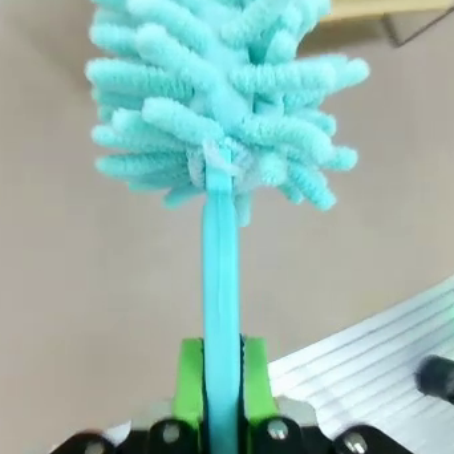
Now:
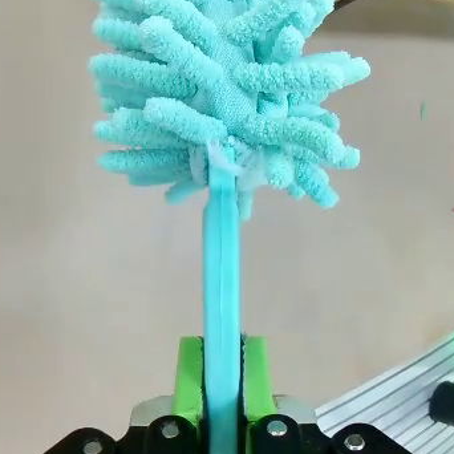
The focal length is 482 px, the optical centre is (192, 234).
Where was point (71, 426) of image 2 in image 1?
[45, 381]
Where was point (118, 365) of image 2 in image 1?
[73, 337]
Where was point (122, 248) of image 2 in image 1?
[68, 258]
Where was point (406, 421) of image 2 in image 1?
[393, 392]
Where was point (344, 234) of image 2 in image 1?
[251, 230]
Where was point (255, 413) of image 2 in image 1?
on the gripper
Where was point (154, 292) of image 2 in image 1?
[94, 286]
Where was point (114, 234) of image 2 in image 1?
[62, 248]
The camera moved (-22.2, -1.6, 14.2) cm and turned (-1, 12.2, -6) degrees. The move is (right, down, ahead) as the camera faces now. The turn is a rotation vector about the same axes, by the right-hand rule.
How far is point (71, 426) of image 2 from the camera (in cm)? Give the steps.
In image 1: (45, 381)
Lens distortion: too large to triangulate
Estimated depth ~ 38.9 cm
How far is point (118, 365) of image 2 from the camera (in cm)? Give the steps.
In image 1: (73, 337)
Lens distortion: too large to triangulate
Estimated depth ~ 40.6 cm
